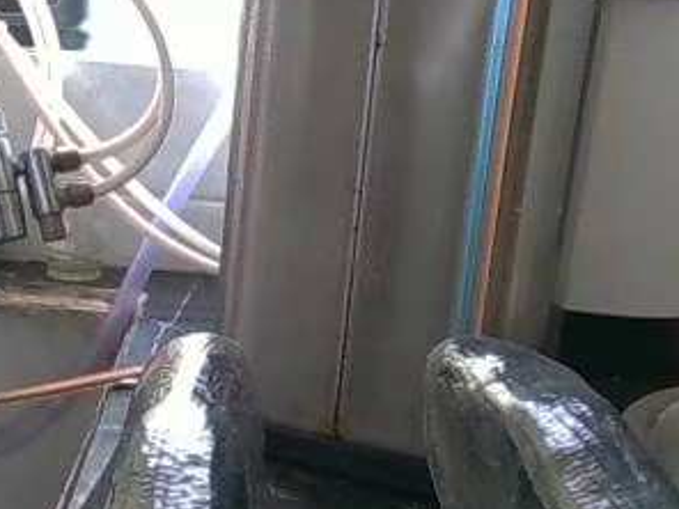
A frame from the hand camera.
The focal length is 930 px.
- farthest of pixel (537, 67) and pixel (134, 427): pixel (537, 67)
- distance from camera to pixel (572, 37) (inches): 10.8
- spatial distance pixel (553, 384) to pixel (134, 427) (inches): 1.5
- farther target (pixel (285, 459), pixel (553, 384)): pixel (285, 459)
- range to pixel (42, 44) (inches): 20.9
- pixel (345, 315) camera range (inches): 11.3
- straight-line distance pixel (285, 459) to pixel (42, 44) (inches): 13.5
